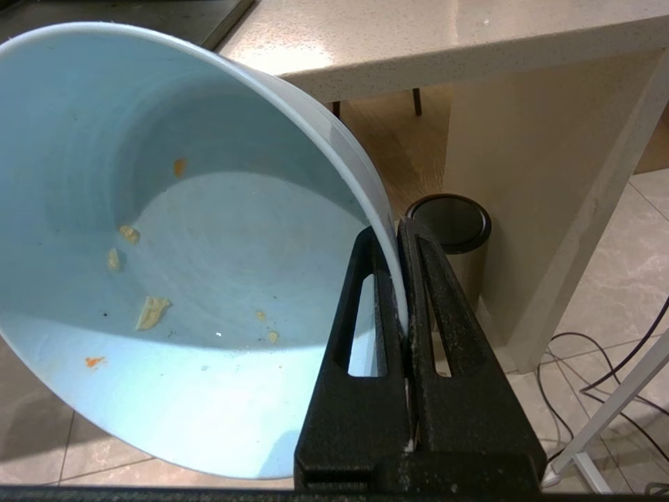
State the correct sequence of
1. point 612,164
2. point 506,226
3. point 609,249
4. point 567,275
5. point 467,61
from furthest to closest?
point 609,249, point 506,226, point 567,275, point 612,164, point 467,61

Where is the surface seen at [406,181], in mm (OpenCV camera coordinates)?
(268, -256, 1652)

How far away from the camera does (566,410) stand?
1.002m

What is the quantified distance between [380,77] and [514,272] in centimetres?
69.0

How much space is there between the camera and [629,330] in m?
1.115

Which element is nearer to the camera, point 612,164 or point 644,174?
point 612,164

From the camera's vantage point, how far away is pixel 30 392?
1182mm

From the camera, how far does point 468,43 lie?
45.4cm

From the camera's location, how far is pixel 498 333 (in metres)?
1.139

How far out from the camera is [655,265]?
123.6 cm

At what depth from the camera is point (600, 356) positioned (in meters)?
1.078

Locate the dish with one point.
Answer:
(141, 278)

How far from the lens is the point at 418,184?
5.376ft

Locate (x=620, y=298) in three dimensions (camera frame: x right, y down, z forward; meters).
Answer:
(0.786, 0.132, 1.179)

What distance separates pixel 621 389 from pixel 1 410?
1.380 meters

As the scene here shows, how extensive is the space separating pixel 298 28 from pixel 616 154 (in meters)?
0.475

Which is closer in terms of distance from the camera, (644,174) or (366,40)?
(366,40)

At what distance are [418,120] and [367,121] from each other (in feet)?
0.729
